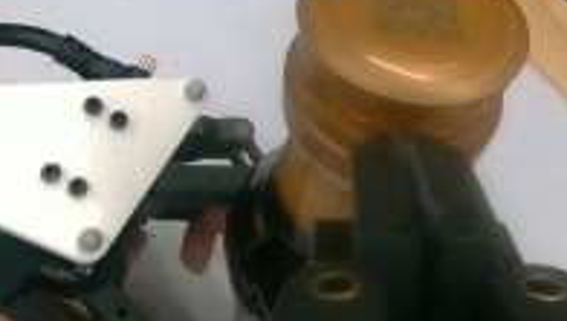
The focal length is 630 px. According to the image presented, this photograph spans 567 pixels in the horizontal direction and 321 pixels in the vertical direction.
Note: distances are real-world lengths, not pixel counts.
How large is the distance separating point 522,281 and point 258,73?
341 mm

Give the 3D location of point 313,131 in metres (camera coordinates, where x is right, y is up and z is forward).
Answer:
(0.006, 0.005, 0.114)

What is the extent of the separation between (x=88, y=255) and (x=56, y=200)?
1.5 centimetres

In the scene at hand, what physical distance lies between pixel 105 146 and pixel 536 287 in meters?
0.12

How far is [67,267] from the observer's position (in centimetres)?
19.7

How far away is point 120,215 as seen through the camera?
0.16 m

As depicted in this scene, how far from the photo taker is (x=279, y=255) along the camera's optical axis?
0.15 meters

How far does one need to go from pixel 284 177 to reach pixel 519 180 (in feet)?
0.88

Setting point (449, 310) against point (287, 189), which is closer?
point (449, 310)

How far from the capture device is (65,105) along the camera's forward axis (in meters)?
0.16

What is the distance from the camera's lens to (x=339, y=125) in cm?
10.1

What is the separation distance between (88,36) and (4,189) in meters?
0.27

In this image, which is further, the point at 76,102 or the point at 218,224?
the point at 218,224

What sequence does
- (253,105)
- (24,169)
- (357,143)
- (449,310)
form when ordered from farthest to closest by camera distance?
(253,105), (24,169), (357,143), (449,310)

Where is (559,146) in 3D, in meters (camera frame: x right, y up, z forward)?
(0.178, 0.009, 0.388)

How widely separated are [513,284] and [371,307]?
1.7 centimetres

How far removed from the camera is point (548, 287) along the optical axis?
0.227 ft

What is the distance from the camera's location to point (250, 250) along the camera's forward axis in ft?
0.53

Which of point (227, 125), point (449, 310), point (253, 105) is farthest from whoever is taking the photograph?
point (253, 105)

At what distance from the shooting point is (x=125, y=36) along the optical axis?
409mm

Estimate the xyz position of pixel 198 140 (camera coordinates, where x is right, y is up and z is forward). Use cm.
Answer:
(-3.0, 0.7, 23.6)

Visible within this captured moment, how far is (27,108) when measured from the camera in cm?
15.8
